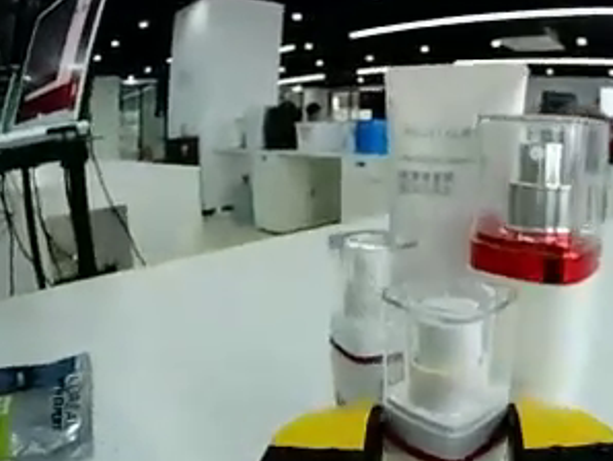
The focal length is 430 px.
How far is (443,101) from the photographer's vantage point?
5.78 inches

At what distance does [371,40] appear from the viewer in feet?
17.558

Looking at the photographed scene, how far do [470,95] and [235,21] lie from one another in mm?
5051

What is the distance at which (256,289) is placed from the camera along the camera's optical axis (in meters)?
0.468

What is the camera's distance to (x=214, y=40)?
14.612 feet

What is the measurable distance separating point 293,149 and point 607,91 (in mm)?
3492

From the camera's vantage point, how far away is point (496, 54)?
484.4 cm

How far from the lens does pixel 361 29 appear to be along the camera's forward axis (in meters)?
5.226

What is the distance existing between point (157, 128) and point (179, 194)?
368.0cm

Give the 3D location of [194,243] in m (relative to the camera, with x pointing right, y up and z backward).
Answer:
(-0.574, -0.068, -2.159)

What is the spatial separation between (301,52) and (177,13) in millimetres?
1777

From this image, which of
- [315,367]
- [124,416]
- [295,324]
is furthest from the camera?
[295,324]

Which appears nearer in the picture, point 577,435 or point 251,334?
point 577,435

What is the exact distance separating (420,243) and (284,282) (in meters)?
0.343

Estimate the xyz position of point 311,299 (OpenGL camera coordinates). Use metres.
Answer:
(0.004, -0.069, -0.437)

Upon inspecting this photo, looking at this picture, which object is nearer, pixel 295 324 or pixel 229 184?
pixel 295 324

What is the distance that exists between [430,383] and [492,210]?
0.059 m

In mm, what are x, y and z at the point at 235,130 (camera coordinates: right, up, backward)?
(-819, 1068, -4701)

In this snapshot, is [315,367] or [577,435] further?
[315,367]

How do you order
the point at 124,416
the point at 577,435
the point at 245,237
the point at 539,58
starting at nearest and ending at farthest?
the point at 577,435 < the point at 124,416 < the point at 245,237 < the point at 539,58

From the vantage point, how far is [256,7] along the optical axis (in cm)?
464.1

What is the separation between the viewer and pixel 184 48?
186.42 inches

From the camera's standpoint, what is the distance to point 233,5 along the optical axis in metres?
4.489
